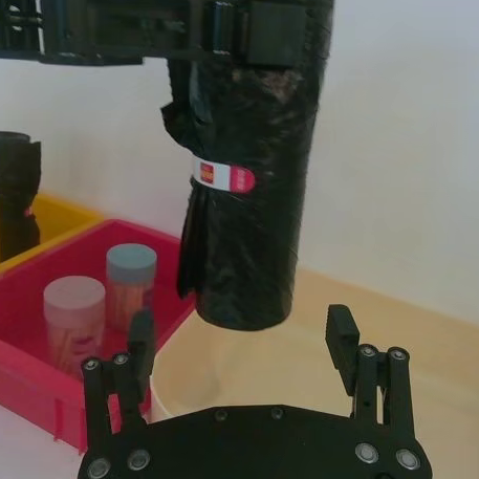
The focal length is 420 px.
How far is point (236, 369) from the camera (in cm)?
41.1
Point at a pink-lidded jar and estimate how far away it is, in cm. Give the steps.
Location: (72, 298)
Edge pixels: (47, 327), (104, 327)
Size in the image = 104 - 47 = 57 px
Actual size ≈ 4.6 cm
Depth = focal length · actual size / size in the image = 420 · 4.6 / 57 = 33.9 cm
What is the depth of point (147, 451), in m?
0.102
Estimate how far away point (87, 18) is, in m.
0.108
